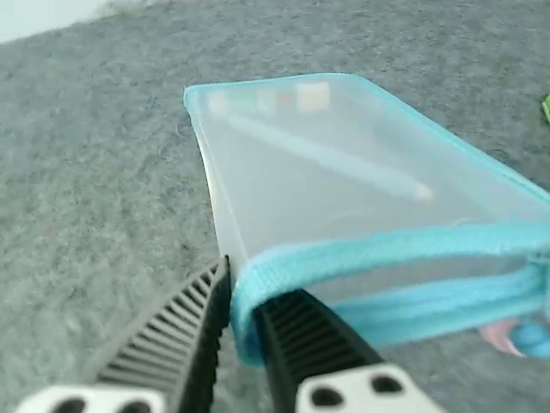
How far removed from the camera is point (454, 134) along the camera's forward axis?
24.8cm

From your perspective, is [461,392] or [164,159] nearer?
[461,392]

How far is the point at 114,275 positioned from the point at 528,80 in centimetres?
29.9

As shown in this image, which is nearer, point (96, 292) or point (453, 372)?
point (453, 372)

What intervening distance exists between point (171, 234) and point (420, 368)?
0.487 feet

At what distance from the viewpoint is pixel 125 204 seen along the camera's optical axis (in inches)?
9.47

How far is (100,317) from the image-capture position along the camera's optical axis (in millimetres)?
203

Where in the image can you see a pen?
[335, 159]

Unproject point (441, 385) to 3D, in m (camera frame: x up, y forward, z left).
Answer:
(-0.079, 0.175, -0.075)

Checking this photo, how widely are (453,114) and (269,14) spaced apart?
18.1 centimetres

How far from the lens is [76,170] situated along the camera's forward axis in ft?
0.847

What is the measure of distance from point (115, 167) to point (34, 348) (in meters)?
0.117

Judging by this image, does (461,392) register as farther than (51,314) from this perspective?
No

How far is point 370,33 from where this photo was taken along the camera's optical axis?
31.3cm

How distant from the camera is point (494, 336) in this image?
18.1 centimetres

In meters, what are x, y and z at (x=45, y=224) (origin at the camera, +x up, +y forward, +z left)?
(-0.010, 0.236, 0.139)

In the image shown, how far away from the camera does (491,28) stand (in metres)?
0.303

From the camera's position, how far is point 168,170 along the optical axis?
0.253m
